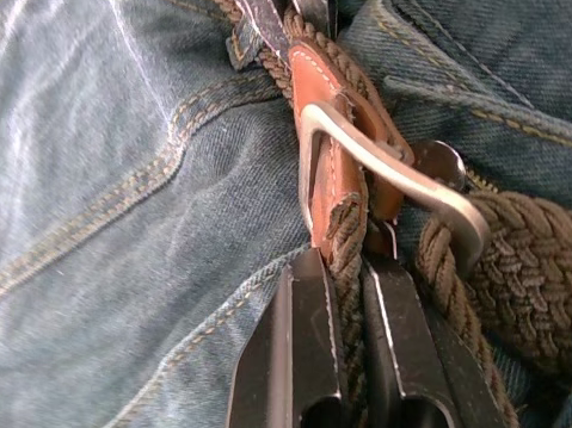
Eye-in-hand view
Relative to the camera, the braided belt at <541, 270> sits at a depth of 3 inches.
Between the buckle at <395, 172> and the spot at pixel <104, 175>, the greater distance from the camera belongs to the spot at pixel <104, 175>.
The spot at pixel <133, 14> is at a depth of 7 inches.
